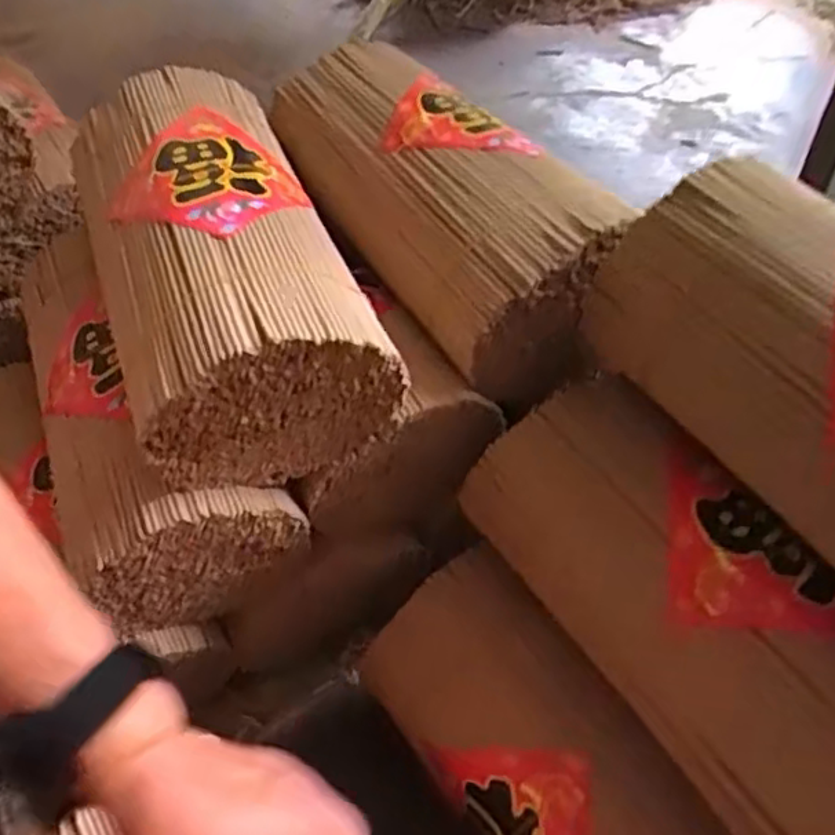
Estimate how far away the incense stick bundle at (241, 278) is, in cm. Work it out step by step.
Edge pixels: (131, 78), (348, 460)
Real size ≈ 29.2 cm
Size in the image = √((348 - 131)² + (460 - 78)²) = 439 px
Focal length ≈ 790 px
Depth = focal length · real size / size in the image = 790 · 29.2 / 439 = 52.5 cm
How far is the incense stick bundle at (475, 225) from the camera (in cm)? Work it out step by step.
Edge pixels: (271, 108), (579, 317)
Real size ≈ 27.3 cm
Size in the image = √((579 - 271)² + (317 - 108)²) = 372 px
Depth = focal length · real size / size in the image = 790 · 27.3 / 372 = 58.0 cm
